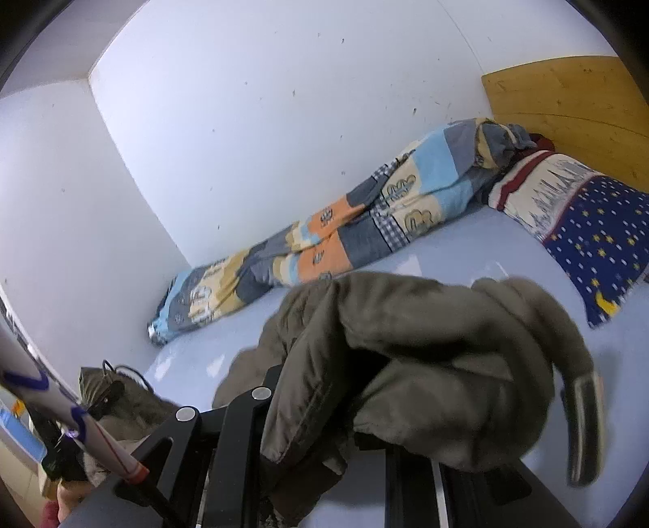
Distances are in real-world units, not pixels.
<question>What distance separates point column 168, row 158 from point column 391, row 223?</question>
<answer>120.4 cm.</answer>
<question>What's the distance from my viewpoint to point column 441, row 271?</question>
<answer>51.1 cm.</answer>
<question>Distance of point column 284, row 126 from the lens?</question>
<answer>95.6 cm.</answer>
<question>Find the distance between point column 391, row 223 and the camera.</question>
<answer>65.4 cm.</answer>
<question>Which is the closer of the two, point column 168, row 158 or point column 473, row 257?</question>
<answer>Point column 473, row 257.</answer>
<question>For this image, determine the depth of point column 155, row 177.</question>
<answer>112.4 cm.</answer>
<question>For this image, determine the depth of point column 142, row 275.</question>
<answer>107.8 cm.</answer>
